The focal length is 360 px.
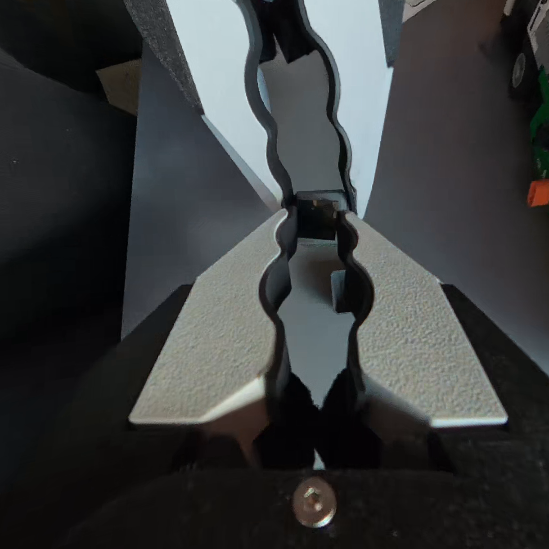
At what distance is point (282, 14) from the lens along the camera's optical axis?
0.436 ft

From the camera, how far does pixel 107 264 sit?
9.97 inches

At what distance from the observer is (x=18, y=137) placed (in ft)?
0.681

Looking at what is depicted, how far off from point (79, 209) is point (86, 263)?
3.3cm

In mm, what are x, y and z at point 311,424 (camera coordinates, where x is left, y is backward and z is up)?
(-24, -213, -85)

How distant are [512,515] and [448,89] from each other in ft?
0.762

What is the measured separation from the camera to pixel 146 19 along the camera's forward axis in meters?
0.124

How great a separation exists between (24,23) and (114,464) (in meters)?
0.276

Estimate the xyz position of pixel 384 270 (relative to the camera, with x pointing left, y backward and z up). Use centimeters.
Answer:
(-3.1, -9.6, 0.1)

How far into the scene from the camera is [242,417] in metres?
0.071

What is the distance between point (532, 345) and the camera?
0.587 feet

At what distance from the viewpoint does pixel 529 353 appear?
179 mm

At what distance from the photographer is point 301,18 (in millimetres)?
117

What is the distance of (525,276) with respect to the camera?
0.183 m

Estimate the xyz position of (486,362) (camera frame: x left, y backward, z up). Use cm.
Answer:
(-4.4, -7.0, -1.8)

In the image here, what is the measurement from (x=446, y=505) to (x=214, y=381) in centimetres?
4.4
